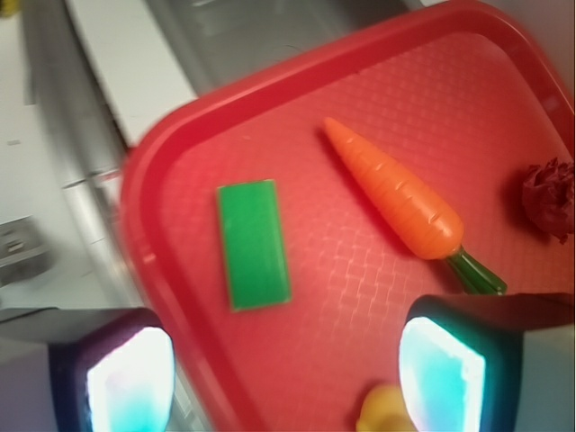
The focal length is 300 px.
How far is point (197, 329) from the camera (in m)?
0.140
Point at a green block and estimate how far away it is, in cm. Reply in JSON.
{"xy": [255, 256], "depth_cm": 14.7}
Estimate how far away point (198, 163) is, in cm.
16.7
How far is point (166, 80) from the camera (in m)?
0.181
